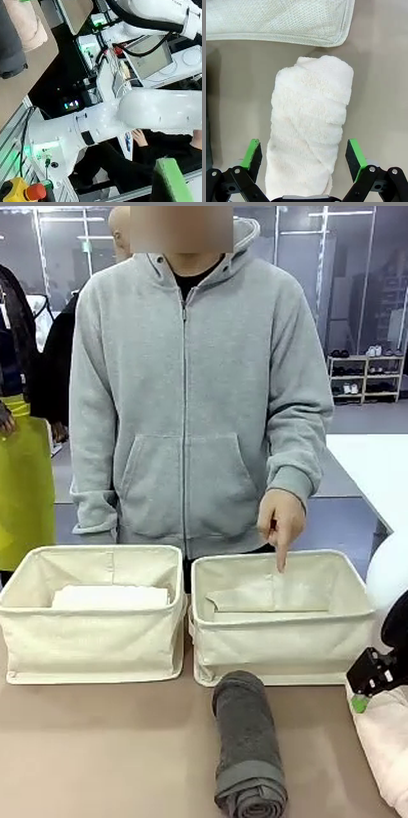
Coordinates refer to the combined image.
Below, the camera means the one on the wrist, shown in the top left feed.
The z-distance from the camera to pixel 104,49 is 2374 mm.
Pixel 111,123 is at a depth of 1048 mm.
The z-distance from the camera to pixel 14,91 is 760 mm.
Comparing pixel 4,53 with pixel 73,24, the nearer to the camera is pixel 4,53.
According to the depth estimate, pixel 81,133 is 1057 mm from the camera.
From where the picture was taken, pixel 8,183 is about 858 mm away.
